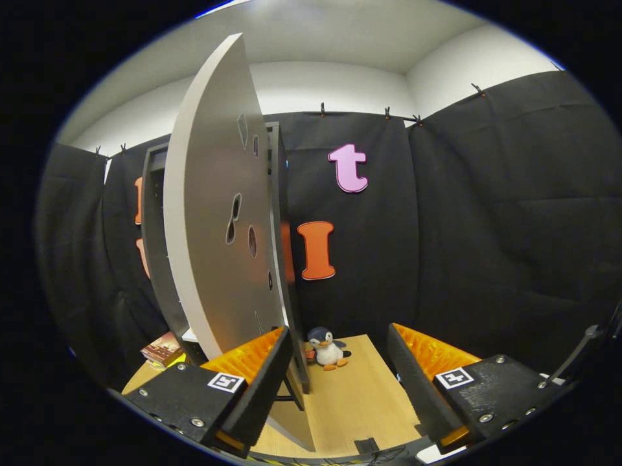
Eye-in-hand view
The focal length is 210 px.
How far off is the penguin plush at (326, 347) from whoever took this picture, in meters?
0.721 meters
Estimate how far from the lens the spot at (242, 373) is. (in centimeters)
8.3 centimeters
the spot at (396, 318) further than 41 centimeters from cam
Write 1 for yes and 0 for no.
1
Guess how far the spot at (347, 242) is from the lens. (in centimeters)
95.3 centimeters
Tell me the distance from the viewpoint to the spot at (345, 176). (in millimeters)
932 millimeters
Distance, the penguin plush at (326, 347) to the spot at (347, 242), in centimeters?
53.6 centimeters
